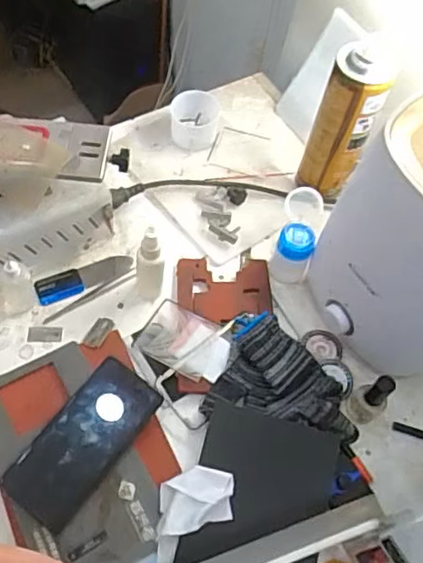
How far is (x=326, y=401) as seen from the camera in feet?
1.99

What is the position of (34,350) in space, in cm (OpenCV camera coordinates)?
(-19.7, 7.6, 63.4)

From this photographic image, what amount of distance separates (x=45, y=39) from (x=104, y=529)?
149.5 centimetres

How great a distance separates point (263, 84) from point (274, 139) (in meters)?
0.11

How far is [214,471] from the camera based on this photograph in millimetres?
565

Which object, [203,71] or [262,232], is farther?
[203,71]

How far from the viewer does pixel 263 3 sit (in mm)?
1218

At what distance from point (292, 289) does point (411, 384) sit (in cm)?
16.5

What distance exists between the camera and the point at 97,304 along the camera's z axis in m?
0.67

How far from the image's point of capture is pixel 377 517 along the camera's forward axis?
436 mm

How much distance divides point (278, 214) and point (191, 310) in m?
0.17

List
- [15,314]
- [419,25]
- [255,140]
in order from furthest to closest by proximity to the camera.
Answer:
1. [419,25]
2. [255,140]
3. [15,314]

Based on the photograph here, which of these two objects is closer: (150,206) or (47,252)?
(47,252)

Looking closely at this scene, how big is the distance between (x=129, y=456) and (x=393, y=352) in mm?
289

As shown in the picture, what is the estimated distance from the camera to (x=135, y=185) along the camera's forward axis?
2.422 feet

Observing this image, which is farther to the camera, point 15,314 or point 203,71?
point 203,71

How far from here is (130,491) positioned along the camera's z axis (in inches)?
22.18

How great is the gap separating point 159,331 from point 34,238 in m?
0.18

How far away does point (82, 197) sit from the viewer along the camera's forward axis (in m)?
0.65

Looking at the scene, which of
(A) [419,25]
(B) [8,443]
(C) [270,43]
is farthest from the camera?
(C) [270,43]

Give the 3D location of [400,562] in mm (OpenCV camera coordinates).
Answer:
(124, 187, 405)

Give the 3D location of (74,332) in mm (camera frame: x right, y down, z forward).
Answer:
(-155, 57, 649)

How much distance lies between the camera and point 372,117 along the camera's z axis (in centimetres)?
65.4
